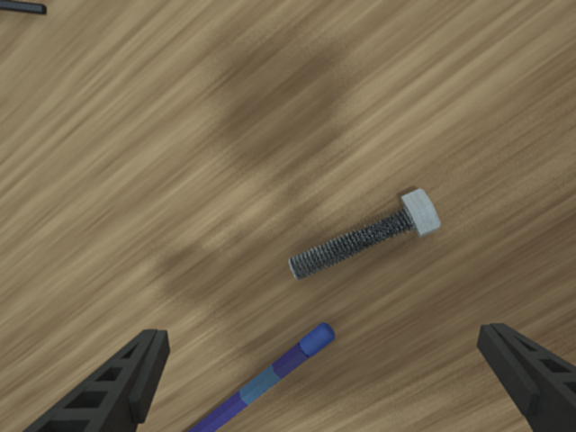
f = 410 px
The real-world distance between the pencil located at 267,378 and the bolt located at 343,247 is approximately 7.0 centimeters.
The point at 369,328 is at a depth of 17.5 centimeters.
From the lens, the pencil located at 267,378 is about 17.6 centimeters away.
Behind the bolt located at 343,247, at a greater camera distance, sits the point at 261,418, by 4.0 centimeters.
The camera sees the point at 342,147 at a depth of 15.3 centimeters.
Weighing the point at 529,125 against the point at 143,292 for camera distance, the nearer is the point at 529,125.
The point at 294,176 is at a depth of 15.8 centimeters.
